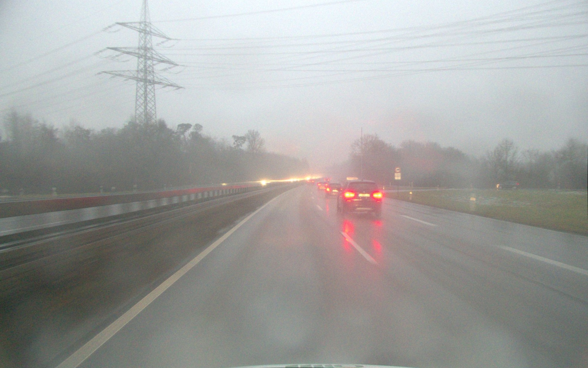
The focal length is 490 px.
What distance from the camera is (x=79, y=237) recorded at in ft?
24.3

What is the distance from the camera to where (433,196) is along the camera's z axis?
51787mm

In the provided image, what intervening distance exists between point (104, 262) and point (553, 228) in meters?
15.9

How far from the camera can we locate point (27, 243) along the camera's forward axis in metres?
6.75

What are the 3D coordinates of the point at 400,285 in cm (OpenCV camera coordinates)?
(152, 149, 743)

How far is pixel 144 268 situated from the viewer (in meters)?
8.53

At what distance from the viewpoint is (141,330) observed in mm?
5219

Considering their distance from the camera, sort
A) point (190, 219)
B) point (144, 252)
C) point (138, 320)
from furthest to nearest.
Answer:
point (190, 219), point (144, 252), point (138, 320)

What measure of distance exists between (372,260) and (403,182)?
142ft

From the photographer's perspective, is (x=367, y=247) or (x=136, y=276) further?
(x=367, y=247)

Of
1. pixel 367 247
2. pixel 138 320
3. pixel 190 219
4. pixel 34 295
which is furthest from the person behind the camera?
pixel 190 219

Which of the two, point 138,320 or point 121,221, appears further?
point 121,221

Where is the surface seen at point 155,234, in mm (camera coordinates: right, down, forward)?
(-4196, 1482, 14501)

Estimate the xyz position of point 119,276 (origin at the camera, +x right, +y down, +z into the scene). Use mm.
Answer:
(-2822, 1423, 7773)

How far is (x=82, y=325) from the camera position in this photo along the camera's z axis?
5.32 meters

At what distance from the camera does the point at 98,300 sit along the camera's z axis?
6.17 m

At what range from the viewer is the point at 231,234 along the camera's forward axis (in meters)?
14.3

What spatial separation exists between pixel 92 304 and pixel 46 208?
1.77 metres

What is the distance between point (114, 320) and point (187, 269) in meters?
3.31

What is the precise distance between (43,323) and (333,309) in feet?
10.8

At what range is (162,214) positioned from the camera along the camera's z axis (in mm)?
13155

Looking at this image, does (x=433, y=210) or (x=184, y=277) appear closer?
(x=184, y=277)

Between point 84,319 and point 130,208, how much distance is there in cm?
566
